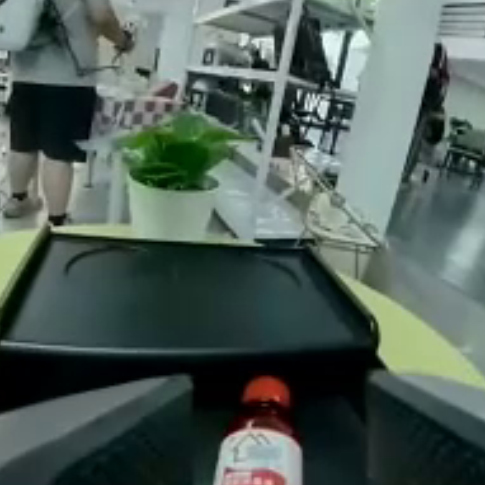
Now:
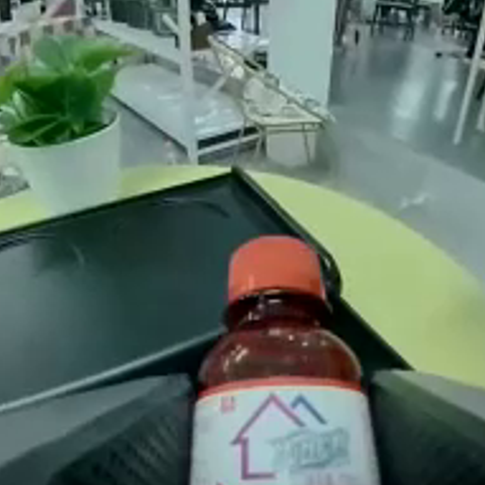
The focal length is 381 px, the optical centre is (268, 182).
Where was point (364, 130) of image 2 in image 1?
[415, 265]
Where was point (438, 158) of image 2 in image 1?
[483, 306]
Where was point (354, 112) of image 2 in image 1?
[409, 246]
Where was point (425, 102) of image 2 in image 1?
[480, 251]
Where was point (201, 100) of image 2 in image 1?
[266, 204]
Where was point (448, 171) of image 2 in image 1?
out of view
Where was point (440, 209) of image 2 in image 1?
[476, 357]
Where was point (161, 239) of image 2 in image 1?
[241, 279]
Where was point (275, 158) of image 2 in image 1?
hidden
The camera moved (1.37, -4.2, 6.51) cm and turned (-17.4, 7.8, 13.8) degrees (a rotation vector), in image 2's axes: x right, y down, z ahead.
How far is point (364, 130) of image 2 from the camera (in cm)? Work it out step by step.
Match in image 1: (415, 265)
Lens distortion: too large to triangulate
Estimated depth ≈ 184.1 cm
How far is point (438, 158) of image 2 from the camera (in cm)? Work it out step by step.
Match in image 1: (483, 306)
Lens distortion: too large to triangulate
Estimated depth ≈ 157.1 cm
